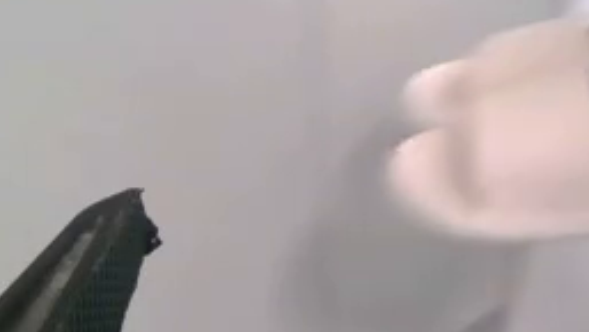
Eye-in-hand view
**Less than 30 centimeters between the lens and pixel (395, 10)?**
No.

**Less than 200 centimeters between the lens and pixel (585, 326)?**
Yes.

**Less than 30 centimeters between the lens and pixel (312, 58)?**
No.

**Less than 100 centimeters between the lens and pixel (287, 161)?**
Yes.

